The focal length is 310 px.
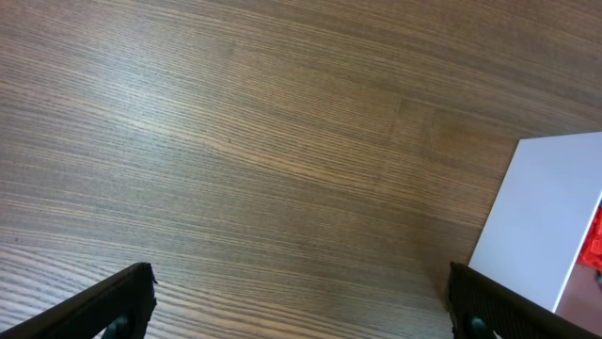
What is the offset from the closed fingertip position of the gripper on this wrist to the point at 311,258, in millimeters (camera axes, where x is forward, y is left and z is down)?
(187, -10, 48)

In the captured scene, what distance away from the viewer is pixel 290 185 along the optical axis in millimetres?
280

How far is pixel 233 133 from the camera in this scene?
27.4 centimetres

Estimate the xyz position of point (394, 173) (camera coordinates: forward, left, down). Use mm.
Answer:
(291, -88, 3)

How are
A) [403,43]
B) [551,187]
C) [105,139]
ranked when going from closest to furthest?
[551,187] → [105,139] → [403,43]

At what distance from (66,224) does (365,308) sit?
27.6cm

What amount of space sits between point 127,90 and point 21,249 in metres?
0.159

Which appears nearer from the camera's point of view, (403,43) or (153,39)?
(153,39)

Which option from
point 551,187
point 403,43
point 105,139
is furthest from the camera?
point 403,43

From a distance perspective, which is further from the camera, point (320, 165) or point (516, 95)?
point (516, 95)

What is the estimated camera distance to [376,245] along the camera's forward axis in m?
0.290

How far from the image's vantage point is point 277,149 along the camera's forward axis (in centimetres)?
27.8

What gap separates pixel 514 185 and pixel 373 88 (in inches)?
6.27

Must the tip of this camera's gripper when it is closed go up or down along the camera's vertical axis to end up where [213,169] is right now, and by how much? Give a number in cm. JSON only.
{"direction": "up", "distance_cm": 3.4}

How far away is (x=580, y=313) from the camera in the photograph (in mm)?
308

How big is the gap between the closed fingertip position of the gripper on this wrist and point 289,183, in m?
0.186

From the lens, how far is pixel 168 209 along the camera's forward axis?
0.876ft

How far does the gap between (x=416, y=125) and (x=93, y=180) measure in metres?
0.295

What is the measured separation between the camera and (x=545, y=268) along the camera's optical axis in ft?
0.683

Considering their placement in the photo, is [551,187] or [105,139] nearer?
[551,187]

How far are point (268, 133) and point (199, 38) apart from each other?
0.340 ft

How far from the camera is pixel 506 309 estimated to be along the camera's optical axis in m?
0.068

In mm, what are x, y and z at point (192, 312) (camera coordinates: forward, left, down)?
(270, 98, 126)

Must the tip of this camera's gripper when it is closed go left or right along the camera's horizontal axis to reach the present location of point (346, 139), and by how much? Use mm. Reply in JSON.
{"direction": "right", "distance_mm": 43}

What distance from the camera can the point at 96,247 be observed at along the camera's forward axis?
0.853ft

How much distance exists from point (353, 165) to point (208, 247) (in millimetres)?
151

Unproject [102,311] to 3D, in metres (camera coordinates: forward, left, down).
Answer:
(0.072, 0.047, 0.033)
